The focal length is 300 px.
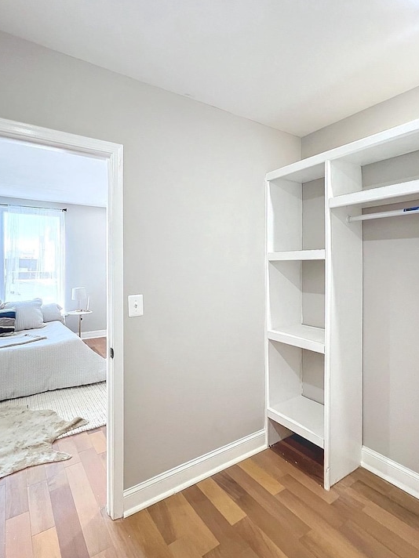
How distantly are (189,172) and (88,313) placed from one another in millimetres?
4064

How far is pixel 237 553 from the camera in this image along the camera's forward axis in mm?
1526

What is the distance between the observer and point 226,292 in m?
2.18

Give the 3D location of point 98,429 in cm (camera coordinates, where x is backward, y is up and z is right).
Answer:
(-267, -133, -98)

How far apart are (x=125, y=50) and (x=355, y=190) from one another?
1.64 meters

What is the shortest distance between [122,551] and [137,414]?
0.63 m

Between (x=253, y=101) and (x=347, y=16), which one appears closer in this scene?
(x=347, y=16)

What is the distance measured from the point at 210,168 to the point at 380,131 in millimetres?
1168

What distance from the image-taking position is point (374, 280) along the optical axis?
2151 mm

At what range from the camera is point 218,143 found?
210cm

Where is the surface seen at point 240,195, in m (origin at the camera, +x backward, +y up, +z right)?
(-2.22, 0.61, 0.22)

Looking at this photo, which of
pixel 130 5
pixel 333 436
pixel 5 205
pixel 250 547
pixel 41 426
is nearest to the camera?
pixel 130 5

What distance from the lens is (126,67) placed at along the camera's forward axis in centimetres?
164

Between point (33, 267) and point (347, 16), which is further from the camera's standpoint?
point (33, 267)

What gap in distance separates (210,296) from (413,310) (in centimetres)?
129

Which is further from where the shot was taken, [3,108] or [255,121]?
[255,121]

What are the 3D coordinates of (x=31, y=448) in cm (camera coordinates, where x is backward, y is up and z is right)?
(-233, -132, -138)

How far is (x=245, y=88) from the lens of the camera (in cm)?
187

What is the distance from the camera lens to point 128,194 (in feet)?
5.65

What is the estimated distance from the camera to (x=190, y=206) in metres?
1.98

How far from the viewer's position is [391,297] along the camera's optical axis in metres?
2.06

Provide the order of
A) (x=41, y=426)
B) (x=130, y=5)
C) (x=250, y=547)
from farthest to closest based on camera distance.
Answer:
(x=41, y=426) > (x=250, y=547) > (x=130, y=5)

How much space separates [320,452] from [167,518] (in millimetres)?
1266
